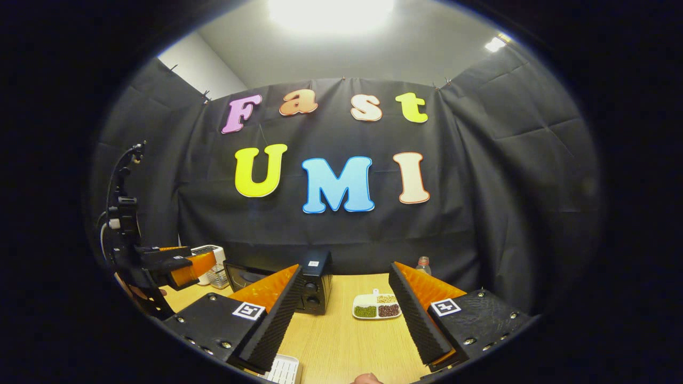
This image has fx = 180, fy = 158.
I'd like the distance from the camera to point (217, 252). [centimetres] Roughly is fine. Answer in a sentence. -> Point (217, 252) is at a depth of 56cm.
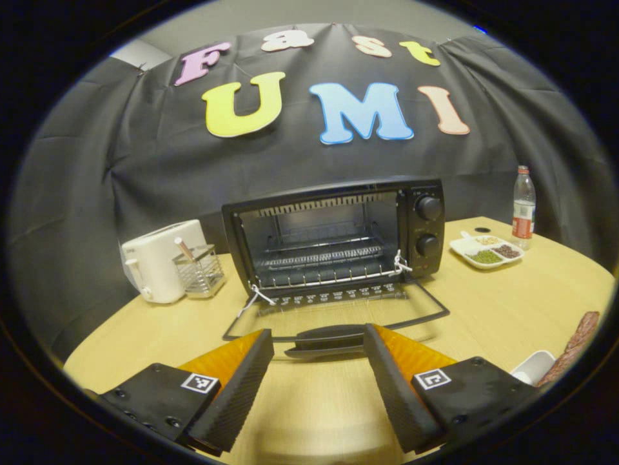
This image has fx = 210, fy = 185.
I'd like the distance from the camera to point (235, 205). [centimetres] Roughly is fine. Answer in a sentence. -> Point (235, 205) is at a depth of 31cm.
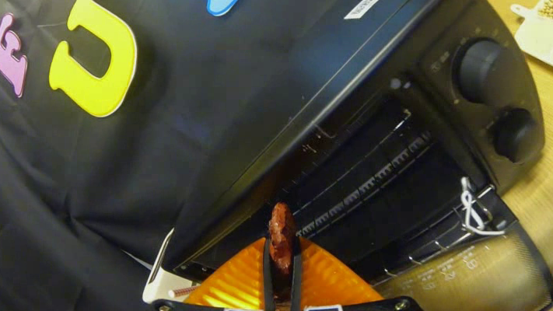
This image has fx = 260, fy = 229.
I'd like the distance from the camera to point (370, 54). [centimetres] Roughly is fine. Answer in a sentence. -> Point (370, 54) is at a depth of 10cm.
